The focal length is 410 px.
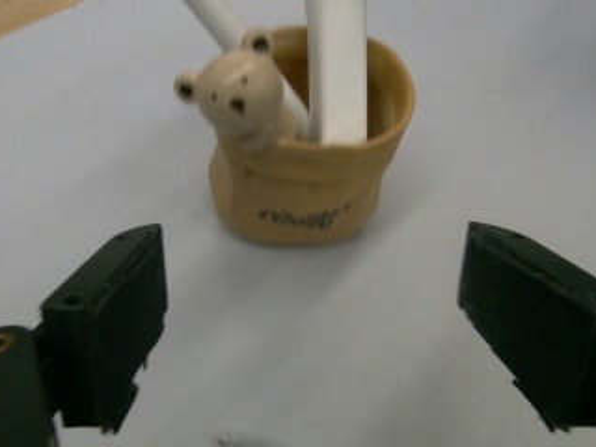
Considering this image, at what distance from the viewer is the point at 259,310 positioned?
19.0cm

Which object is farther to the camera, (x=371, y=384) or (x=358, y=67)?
(x=371, y=384)

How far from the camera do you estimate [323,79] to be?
0.148m

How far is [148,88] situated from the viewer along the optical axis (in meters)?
0.254

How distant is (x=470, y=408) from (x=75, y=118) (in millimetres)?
262

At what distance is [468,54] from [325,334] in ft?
0.740

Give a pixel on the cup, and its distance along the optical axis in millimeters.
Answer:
(313, 200), 164 millimeters

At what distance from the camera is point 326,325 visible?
0.189 meters

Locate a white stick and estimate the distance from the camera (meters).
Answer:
[338,64], 0.149 meters

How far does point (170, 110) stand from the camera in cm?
24.6

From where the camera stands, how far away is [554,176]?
0.794 ft

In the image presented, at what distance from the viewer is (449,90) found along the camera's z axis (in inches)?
10.68

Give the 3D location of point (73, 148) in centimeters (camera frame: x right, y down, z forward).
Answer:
(-13.1, -4.4, 22.8)

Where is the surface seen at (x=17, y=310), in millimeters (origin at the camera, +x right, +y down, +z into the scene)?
(-132, 41, 180)

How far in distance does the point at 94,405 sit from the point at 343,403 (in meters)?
0.128

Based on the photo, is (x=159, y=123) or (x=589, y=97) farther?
(x=589, y=97)

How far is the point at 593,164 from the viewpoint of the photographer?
24.8 centimetres

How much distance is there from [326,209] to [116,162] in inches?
5.16

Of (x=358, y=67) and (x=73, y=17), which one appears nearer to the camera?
(x=358, y=67)
